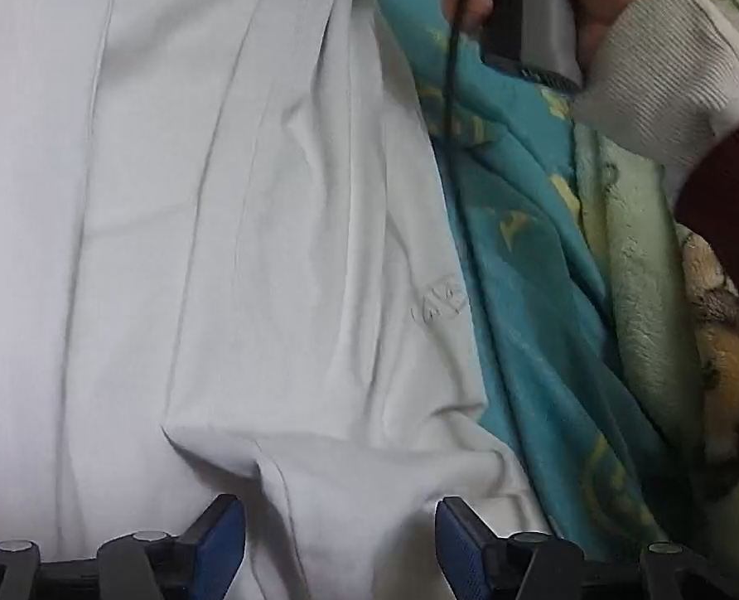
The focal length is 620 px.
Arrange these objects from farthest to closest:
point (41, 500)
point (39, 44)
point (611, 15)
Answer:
point (611, 15)
point (39, 44)
point (41, 500)

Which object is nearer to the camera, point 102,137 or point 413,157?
point 102,137

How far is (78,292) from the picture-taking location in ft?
0.54

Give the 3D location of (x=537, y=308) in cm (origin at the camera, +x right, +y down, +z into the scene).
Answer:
(9.0, 0.4, 32.4)

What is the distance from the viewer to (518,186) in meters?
0.39

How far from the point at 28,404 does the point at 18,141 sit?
7.8 centimetres

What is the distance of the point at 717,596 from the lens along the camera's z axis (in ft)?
0.25

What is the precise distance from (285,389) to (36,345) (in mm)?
79

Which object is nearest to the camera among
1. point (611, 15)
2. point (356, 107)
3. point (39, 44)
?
point (39, 44)

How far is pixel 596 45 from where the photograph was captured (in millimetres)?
236

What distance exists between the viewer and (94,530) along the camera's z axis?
0.13 m

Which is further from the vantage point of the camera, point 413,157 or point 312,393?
point 413,157

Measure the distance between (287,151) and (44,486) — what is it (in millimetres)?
161

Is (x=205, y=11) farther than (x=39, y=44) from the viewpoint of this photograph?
Yes

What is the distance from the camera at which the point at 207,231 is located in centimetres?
20.0

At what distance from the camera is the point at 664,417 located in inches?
14.48

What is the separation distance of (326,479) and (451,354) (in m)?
0.09

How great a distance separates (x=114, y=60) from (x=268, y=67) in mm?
70

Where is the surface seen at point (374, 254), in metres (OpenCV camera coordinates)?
(0.002, -0.018, 0.241)

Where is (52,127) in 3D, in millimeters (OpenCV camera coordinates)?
(-94, -54, 164)

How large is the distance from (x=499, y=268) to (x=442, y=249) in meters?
0.06

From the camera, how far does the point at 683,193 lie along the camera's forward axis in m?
0.24

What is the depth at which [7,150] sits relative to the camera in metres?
0.15
